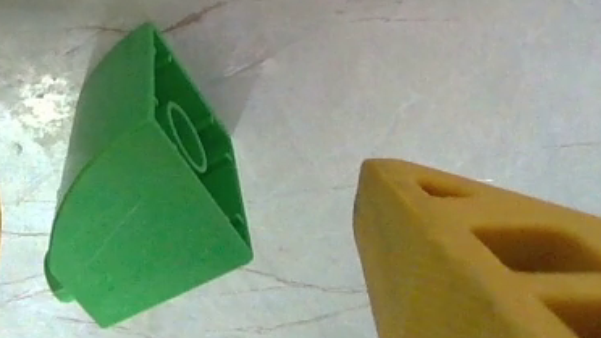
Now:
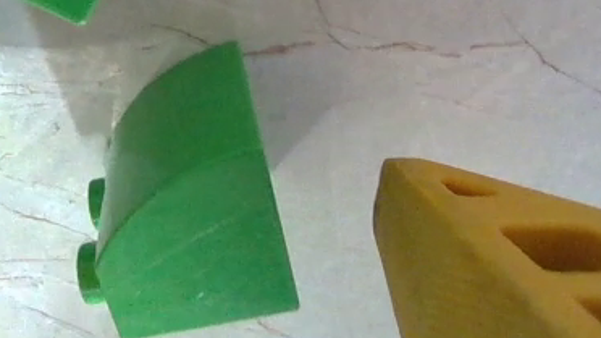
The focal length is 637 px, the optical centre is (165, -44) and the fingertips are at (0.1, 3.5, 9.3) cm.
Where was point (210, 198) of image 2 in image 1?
[126, 177]
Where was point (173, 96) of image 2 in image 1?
[98, 90]
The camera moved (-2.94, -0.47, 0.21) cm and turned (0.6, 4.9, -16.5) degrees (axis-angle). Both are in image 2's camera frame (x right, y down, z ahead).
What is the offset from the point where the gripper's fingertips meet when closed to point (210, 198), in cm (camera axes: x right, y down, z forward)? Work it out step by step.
In image 1: (126, 177)
Lens distortion: small
Corrected for the turn = (126, 177) rotated by (-0.6, -4.9, 16.5) degrees = (8, 159)
Disparity in x = 8 - 210 = -202 px
Pixels from centre = 8 - 165 = -157 px
Depth = (focal length * move right - pixels from centre * move ahead) / disparity = (637 * (-2.94) - (-157) * 0.21) / (-202) = (-1872.78 - (-32.97)) / (-202) = -1839.81 / (-202) = 9.1 cm
Right of the camera = (x - centre x) * depth / focal length = (210 - 165) * 9.1 / 637 = 0.6 cm
Down from the camera = (y - centre y) * depth / focal length = (198 - (-44)) * 9.1 / 637 = 3.5 cm
From the fingertips = (right, down, depth) - fingertips = (0.6, 3.5, 9.1) - (0.1, 3.5, 9.3) = (0.5, 0.0, -0.2) cm
Between the fingers? yes
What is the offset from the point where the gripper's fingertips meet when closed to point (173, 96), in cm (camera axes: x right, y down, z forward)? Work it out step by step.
In image 1: (98, 90)
Lens distortion: small
Corrected for the turn = (98, 90) rotated by (-0.6, -4.9, 16.5) degrees = (6, 66)
Disparity in x = 6 - 173 = -167 px
Pixels from centre = 6 - 165 = -159 px
Depth = (focal length * move right - pixels from centre * move ahead) / disparity = (637 * (-2.94) - (-159) * 0.21) / (-167) = (-1872.78 - (-33.39)) / (-167) = -1839.39 / (-167) = 11.0 cm
Right of the camera = (x - centre x) * depth / focal length = (173 - 165) * 11.0 / 637 = 0.1 cm
Down from the camera = (y - centre y) * depth / focal length = (96 - (-44)) * 11.0 / 637 = 2.4 cm
From the fingertips = (right, down, depth) - fingertips = (0.1, 2.4, 11.0) - (0.1, 3.5, 9.3) = (0.0, -1.1, 1.7) cm
Between the fingers? no
